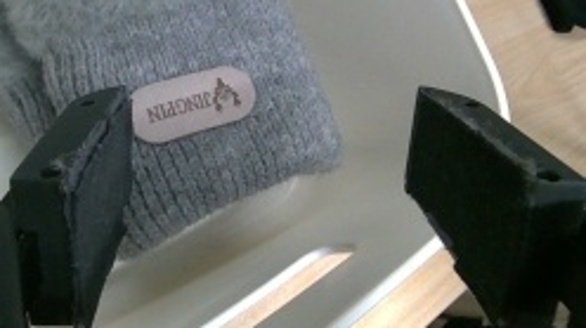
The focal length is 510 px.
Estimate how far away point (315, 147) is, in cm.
16.9
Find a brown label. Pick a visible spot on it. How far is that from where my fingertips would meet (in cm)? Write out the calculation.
Where the fingertips would meet: at (271, 125), depth ≈ 11.4 cm
Brown label: at (192, 102), depth ≈ 15.6 cm
Forward = object depth - fingertip depth = 15.6 - 11.4 = 4.2 cm
Right of the fingertips ≈ -2.0 cm
Down from the fingertips ≈ -0.4 cm
Total distance = √(forward² + right² + down²) = √(4.2² + (-2.0)² + (-0.4)²) = 4.7 cm
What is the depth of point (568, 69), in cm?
37.6
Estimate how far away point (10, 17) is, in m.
0.155
